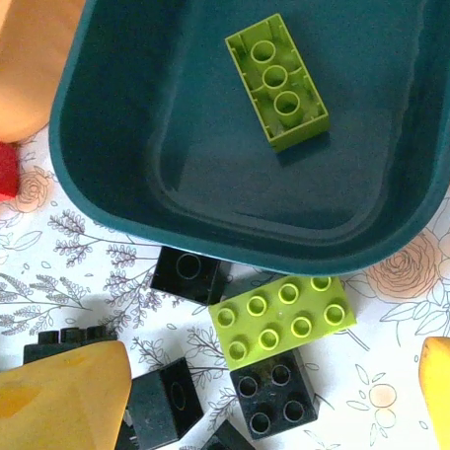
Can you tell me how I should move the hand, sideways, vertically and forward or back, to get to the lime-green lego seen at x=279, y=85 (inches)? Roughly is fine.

It's 0 inches right, 2 inches up and 5 inches forward.

